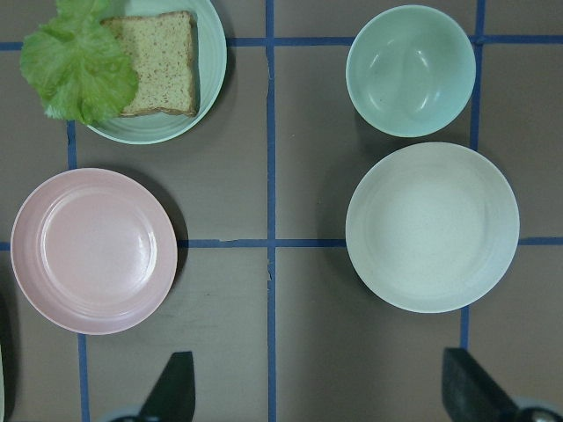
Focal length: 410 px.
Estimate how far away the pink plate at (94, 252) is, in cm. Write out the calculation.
Actual span ~ 20.2 cm
Edges: (11, 251), (176, 251)
Apparent span = 176 - 11 = 165 px
Distance = focal length * actual span / apparent span = 410 * 20.2 / 165 = 50.2 cm
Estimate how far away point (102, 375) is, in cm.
52.1
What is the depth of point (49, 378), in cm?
52.0
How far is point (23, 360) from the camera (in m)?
0.518
